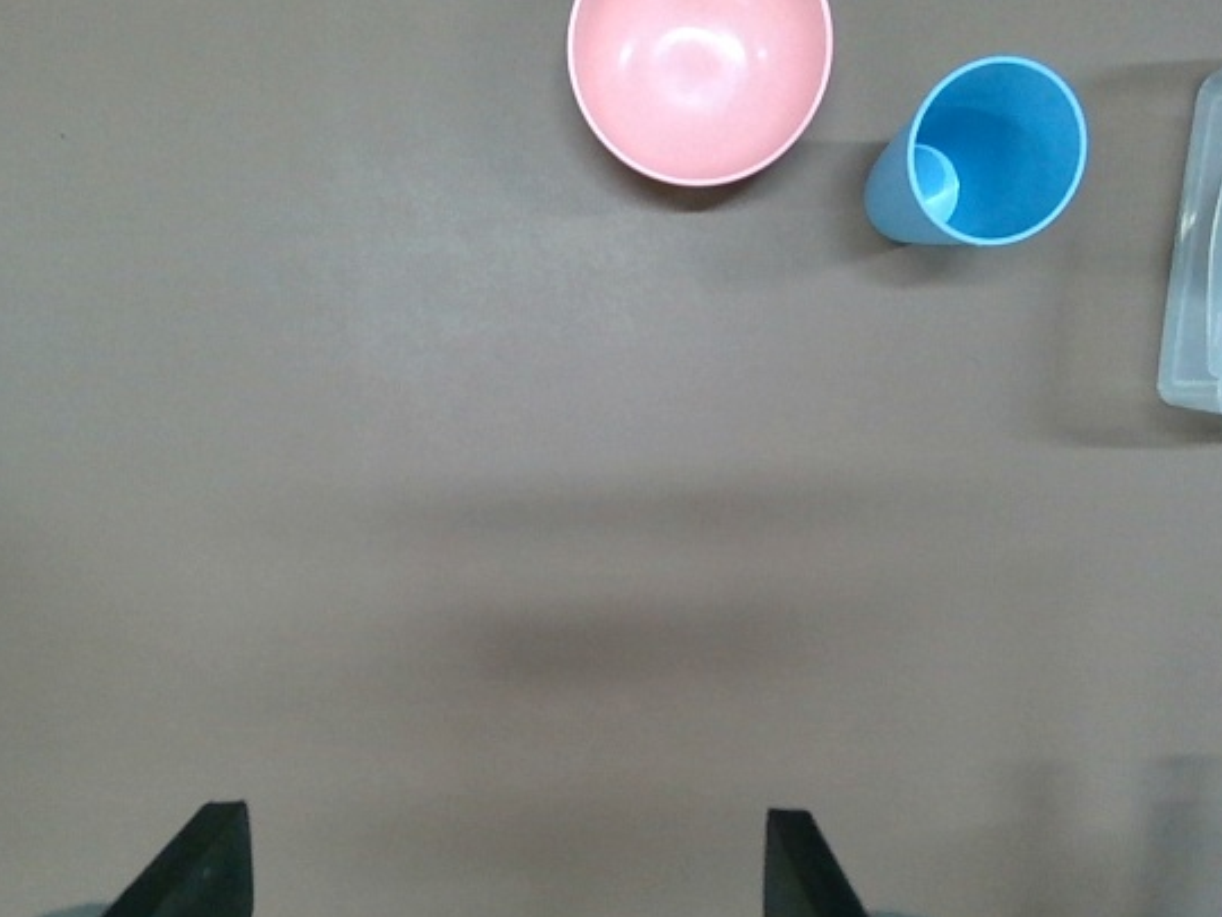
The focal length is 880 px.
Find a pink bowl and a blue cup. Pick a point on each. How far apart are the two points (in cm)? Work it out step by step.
Pink bowl: at (695, 57), depth ≈ 47.8 cm
Blue cup: at (987, 164), depth ≈ 46.7 cm
Gap across the image ≈ 16.8 cm
Depth gap = 47.8 - 46.7 = 1.1 cm
Straight-line distance = √(gap across the image² + depth gap²) = √(16.8² + 1.1²) = 16.8 cm
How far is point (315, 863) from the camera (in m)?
0.58
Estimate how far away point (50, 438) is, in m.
0.53
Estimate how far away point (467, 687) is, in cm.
55.7
